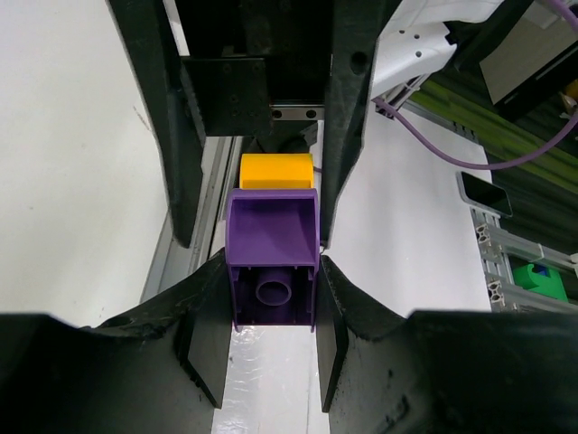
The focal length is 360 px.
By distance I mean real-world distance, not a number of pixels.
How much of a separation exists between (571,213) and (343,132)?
3.578 m

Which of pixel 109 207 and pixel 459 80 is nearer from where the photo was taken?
pixel 109 207

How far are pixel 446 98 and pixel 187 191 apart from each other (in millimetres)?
3077

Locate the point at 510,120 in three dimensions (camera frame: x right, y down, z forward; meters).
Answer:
(1.976, -0.886, 3.130)

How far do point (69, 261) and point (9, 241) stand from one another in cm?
5.9

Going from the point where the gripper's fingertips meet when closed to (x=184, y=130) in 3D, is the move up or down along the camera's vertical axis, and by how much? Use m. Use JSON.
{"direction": "up", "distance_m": 0.057}

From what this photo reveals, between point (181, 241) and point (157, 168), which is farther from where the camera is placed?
point (157, 168)

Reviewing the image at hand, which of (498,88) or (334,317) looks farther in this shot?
(498,88)

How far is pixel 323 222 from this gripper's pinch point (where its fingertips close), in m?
0.027

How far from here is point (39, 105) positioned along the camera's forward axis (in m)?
0.435

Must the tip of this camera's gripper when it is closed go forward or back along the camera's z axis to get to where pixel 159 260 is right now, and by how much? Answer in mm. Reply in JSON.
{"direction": "forward", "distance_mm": 270}

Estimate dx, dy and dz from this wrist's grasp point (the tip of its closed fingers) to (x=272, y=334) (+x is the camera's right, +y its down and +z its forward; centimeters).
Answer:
(-1.4, 12.4, 28.5)

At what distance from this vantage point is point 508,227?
0.813 m

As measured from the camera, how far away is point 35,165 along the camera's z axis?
1.320 feet

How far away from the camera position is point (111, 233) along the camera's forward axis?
40.7 cm

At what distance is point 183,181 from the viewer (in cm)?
15.8

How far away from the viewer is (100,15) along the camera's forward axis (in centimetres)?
53.9

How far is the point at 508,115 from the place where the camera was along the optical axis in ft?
10.145

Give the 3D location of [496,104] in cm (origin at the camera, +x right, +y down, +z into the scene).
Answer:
(181.6, -101.4, 307.8)

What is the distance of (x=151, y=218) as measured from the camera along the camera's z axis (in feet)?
1.430

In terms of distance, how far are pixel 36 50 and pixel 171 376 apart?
0.569 m

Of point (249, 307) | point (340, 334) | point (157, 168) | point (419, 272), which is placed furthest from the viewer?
point (419, 272)

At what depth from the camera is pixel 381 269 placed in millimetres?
558

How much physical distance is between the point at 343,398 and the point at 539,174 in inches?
141.25

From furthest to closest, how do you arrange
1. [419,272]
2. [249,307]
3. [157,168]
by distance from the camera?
1. [419,272]
2. [157,168]
3. [249,307]

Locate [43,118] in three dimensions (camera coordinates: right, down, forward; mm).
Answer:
(-301, -124, 431)

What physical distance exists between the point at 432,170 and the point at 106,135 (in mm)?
603
